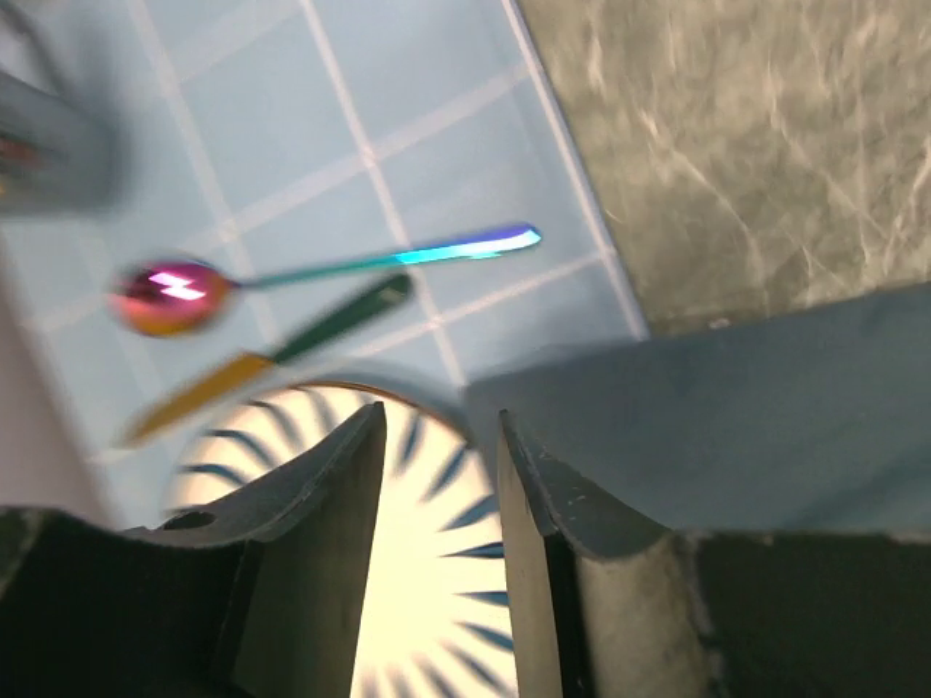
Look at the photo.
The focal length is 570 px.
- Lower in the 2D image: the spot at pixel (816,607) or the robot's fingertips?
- the spot at pixel (816,607)
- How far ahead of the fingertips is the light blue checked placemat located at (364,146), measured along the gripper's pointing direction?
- roughly 15.7 centimeters
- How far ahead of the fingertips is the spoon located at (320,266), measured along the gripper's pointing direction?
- roughly 12.5 centimeters
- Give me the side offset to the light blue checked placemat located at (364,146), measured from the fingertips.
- left 4.2 centimeters
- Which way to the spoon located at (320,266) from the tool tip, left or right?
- left
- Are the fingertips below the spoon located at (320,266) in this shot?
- yes
